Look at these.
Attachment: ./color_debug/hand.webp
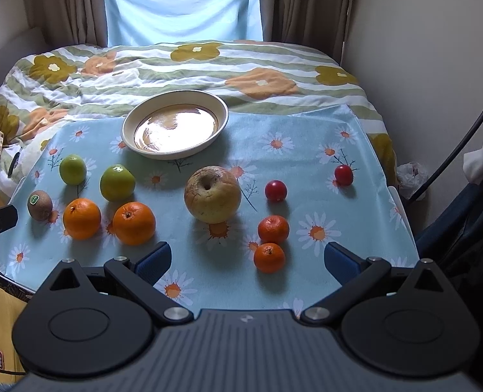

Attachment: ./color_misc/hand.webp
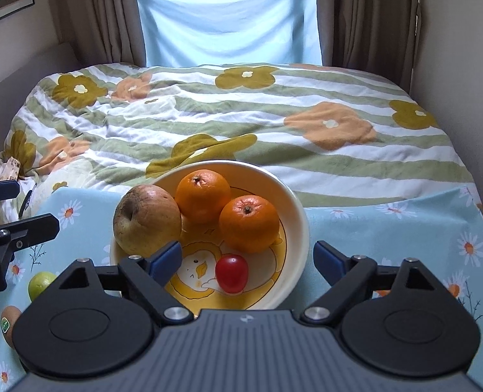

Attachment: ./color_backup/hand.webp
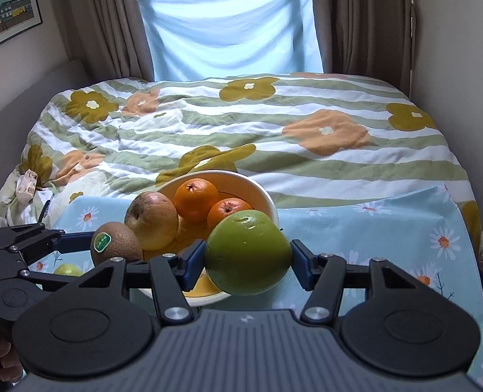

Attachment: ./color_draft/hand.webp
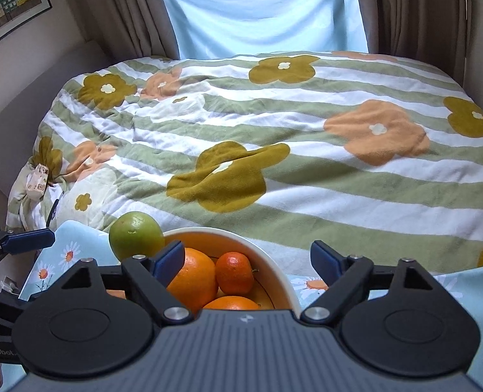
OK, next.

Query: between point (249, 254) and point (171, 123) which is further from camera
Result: Of point (249, 254) and point (171, 123), the more remote from the camera is point (171, 123).
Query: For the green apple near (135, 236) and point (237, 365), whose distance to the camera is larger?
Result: Given the green apple near (135, 236) and point (237, 365), the farther one from the lens is the green apple near (135, 236).
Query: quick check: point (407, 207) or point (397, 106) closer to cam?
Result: Between point (407, 207) and point (397, 106), the one closer to the camera is point (407, 207).
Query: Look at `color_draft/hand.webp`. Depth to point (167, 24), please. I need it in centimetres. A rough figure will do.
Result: Along the camera's viewing axis, point (167, 24) is 114 cm out.
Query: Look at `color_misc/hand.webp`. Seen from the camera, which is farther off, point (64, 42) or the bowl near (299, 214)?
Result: Given point (64, 42) and the bowl near (299, 214), the farther one from the lens is point (64, 42).
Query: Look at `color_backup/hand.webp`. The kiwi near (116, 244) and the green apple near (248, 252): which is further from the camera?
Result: Of the pair the kiwi near (116, 244) and the green apple near (248, 252), the one farther out is the kiwi.
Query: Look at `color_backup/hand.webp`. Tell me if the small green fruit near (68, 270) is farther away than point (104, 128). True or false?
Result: False.
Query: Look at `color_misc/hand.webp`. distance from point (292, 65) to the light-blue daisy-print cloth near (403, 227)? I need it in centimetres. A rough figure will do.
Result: The estimated distance from the light-blue daisy-print cloth near (403, 227) to point (292, 65) is 106 cm.
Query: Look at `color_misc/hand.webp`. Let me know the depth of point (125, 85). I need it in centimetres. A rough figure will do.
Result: The distance between the lens and point (125, 85) is 106 cm.
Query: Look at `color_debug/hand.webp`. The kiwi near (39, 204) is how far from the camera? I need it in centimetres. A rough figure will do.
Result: The range from the camera to the kiwi near (39, 204) is 29 cm.
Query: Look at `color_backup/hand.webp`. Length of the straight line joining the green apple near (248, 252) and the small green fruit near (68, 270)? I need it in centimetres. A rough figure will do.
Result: The real-world distance between the green apple near (248, 252) and the small green fruit near (68, 270) is approximately 28 cm.
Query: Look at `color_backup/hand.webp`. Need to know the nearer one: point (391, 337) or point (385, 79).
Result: From the camera's viewpoint, the closer of point (391, 337) and point (385, 79) is point (391, 337).
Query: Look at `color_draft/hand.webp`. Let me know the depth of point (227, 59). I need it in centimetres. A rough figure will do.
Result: Point (227, 59) lies at roughly 97 cm from the camera.
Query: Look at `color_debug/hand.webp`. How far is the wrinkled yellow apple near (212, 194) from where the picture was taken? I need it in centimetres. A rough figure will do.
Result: The wrinkled yellow apple near (212, 194) lies at roughly 28 cm from the camera.
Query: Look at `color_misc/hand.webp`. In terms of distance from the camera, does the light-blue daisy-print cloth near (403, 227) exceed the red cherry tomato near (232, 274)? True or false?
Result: True.
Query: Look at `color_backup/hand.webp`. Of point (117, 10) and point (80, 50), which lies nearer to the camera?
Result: Of point (117, 10) and point (80, 50), the one in front from the camera's view is point (117, 10).
